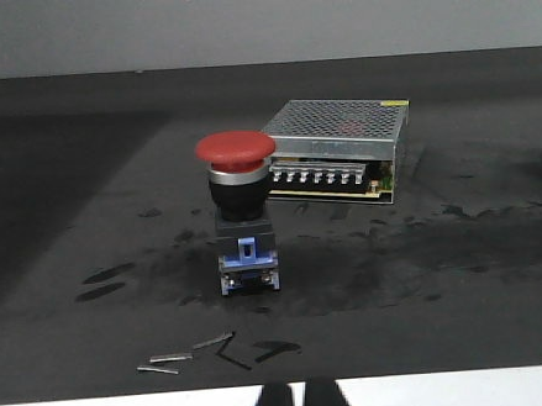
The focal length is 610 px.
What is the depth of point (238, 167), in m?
0.28
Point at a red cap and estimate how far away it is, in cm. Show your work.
Pixel: (231, 151)
Edge pixels: (195, 151), (273, 151)
Apparent size = 273 - 195 = 78 px
Real size ~ 3.7 cm
Depth = focal length * real size / apparent size = 610 * 3.7 / 78 = 28.9 cm
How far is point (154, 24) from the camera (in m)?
0.86
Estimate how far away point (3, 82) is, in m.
0.86
